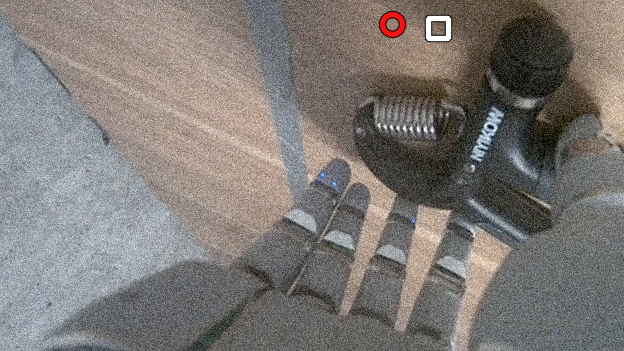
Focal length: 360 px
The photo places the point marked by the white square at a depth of 4.5 inches.
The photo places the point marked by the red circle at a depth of 4.9 inches.
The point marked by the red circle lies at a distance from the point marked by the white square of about 0.6 inches.
